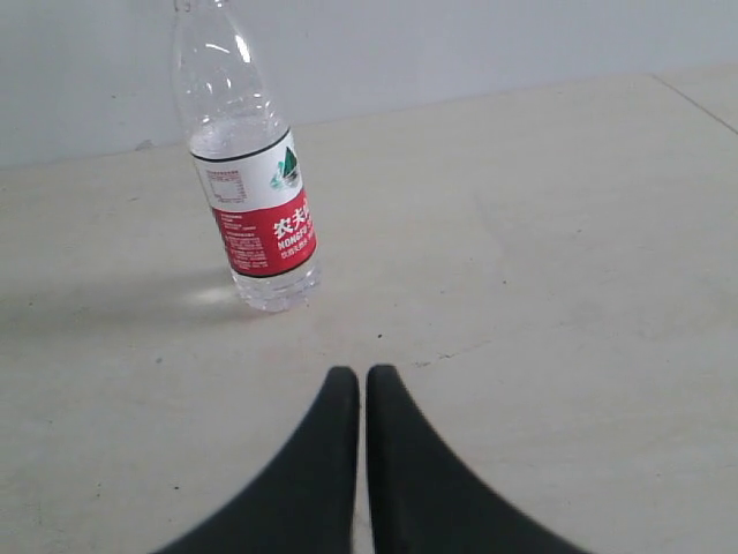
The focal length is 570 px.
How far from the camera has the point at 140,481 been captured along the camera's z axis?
0.307m

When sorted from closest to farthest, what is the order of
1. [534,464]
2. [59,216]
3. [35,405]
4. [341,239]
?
[534,464], [35,405], [341,239], [59,216]

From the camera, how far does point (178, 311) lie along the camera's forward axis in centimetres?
41.8

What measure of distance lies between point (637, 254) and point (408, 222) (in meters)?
0.172

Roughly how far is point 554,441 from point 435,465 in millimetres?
241

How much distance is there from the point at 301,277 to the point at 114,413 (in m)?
0.141

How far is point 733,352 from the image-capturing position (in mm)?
324

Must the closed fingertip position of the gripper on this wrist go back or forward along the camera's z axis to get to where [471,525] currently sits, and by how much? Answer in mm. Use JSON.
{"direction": "back", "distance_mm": 57}

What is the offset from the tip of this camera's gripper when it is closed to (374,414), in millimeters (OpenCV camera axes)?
(2, -5, -25)

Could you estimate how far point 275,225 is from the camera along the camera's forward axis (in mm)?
359

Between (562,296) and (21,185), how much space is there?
1.897 ft

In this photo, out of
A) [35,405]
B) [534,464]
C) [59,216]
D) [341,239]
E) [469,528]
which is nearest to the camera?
[469,528]

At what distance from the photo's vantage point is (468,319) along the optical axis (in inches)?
14.65

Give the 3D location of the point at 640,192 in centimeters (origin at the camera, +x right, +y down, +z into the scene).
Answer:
(22.2, -4.9, 46.4)

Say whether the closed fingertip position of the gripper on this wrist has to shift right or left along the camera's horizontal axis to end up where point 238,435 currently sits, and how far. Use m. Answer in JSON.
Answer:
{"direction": "left", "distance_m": 0.072}

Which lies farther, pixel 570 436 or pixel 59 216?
pixel 59 216

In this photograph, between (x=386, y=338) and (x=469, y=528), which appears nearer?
(x=469, y=528)

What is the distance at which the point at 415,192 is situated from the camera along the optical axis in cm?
51.0

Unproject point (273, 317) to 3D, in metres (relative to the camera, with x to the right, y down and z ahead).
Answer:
(-0.065, 0.046, 0.398)

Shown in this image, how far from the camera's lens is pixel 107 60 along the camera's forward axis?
0.599m

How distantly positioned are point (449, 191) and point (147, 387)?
291 mm

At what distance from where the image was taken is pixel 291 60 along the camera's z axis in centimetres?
61.3

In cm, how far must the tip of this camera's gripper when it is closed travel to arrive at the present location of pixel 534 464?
19.9

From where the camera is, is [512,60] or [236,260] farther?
[512,60]

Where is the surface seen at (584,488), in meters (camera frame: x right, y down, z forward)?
(0.103, 0.112, 0.272)

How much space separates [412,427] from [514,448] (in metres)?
0.227

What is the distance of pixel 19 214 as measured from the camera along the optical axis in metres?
0.576
